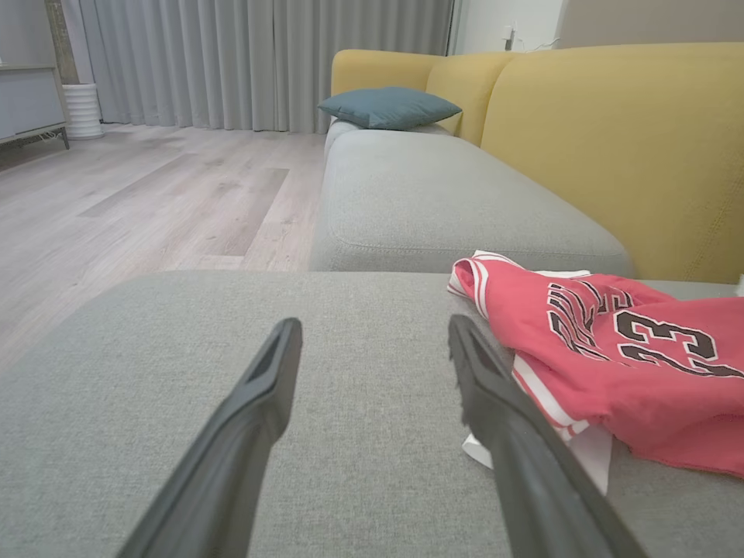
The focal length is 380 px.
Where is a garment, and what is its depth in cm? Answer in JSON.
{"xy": [715, 380], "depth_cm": 22.3}
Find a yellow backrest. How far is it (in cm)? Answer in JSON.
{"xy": [694, 140], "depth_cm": 58.3}
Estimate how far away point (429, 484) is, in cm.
20.7
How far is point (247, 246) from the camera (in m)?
1.32
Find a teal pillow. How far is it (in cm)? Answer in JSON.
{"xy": [391, 107], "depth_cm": 155.0}
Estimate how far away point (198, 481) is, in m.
0.06
